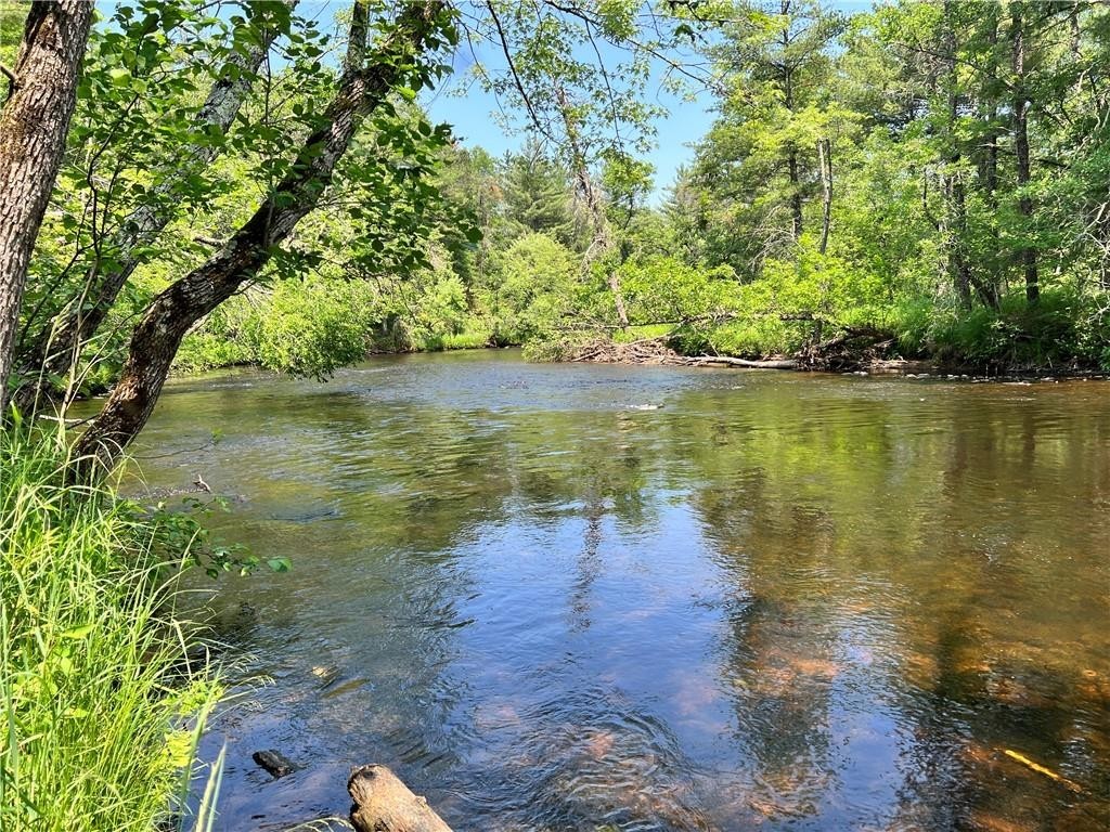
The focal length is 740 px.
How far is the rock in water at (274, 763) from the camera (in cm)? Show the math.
Edge pixels: (256, 750), (289, 774)
Physical size ≈ 20.1 cm
Size in the image = √((289 - 256)² + (774 - 750)²) = 41 px
Depth = focal length · physical size / size in the image = 740 · 20.1 / 41 = 362.8 cm
